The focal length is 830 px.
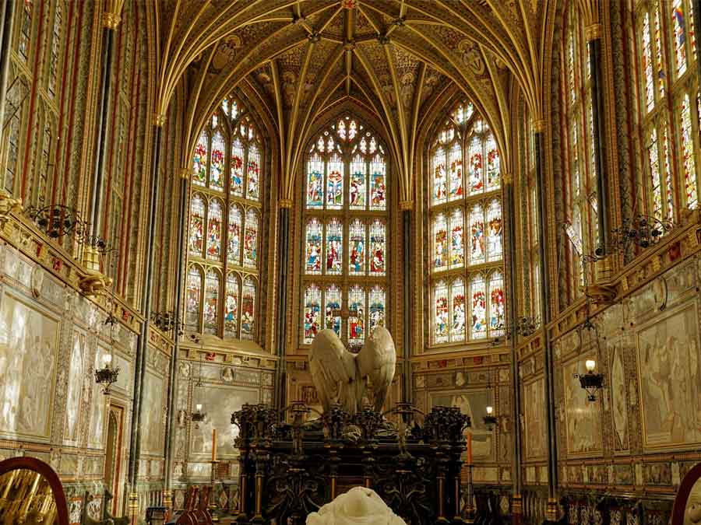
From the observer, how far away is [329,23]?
32.4m

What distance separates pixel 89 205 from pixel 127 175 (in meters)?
5.32

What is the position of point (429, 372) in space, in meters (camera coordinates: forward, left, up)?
(32.44, -3.10, -4.31)

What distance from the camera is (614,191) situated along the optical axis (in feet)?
65.5

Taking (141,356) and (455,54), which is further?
(455,54)

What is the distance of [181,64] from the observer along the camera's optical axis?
28.1m

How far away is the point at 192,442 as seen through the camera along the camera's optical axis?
1187 inches

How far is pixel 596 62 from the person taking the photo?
21078mm

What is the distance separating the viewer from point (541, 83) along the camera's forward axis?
88.7 ft

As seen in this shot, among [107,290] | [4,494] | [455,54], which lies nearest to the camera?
[4,494]

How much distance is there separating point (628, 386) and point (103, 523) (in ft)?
37.4

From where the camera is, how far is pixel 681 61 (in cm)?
1712

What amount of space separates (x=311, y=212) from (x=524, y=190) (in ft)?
31.4

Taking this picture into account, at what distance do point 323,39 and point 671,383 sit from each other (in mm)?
21536

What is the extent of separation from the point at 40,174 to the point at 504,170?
731 inches

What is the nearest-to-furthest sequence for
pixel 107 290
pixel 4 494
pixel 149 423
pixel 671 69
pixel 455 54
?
pixel 4 494
pixel 671 69
pixel 107 290
pixel 149 423
pixel 455 54

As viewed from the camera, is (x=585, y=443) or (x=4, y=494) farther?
(x=585, y=443)

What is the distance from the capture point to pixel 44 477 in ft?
31.3

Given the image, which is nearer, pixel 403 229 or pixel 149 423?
pixel 149 423

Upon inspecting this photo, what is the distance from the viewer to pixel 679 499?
33.6 feet

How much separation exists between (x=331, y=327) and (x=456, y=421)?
1600cm

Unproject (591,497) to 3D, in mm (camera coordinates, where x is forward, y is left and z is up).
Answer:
(20922, -6105, -5957)

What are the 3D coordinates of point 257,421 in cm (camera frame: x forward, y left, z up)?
(1844, 208, -356)
